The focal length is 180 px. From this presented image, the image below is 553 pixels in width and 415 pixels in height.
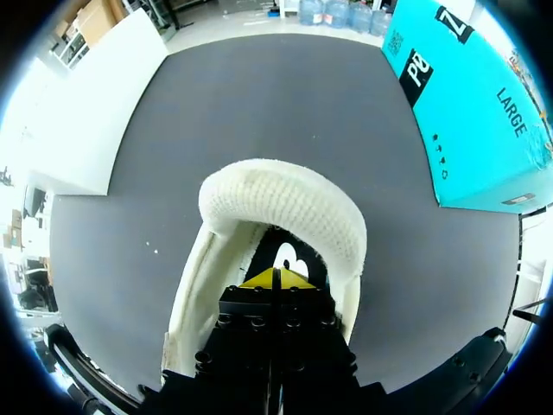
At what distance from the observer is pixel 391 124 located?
16.3cm

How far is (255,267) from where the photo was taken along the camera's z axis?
0.416 ft

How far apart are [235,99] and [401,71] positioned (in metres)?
0.234

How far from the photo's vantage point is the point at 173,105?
7.43 inches

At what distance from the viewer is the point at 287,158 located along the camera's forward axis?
6.33 inches

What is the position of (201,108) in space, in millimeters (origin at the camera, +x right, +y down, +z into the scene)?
(-90, -113, 182)

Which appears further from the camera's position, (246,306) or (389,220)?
(389,220)

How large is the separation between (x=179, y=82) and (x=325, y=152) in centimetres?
23.7

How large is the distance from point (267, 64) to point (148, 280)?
0.298 metres

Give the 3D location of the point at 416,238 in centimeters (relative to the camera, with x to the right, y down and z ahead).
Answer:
(13.4, 3.3, 13.7)

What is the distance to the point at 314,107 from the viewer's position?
171 mm

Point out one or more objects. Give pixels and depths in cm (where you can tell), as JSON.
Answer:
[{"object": "dark insole", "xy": [284, 255], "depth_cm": 12.5}, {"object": "padded white collar", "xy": [284, 200]}]

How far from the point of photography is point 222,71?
19.5 centimetres

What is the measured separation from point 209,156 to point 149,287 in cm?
15.2

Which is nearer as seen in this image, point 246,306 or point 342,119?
point 246,306

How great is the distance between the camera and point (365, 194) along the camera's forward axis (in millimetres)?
150

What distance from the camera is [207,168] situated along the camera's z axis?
16.4 centimetres
